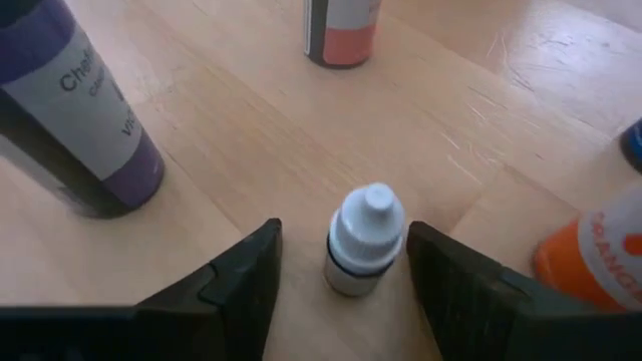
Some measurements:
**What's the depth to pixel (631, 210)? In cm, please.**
8.0 cm.

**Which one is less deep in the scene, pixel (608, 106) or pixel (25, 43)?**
Pixel (25, 43).

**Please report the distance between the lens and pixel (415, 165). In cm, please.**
13.5 cm.

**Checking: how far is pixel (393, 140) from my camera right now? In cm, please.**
14.1 cm.

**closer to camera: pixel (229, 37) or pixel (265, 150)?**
Pixel (265, 150).

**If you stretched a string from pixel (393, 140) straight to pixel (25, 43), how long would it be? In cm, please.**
12.0 cm.

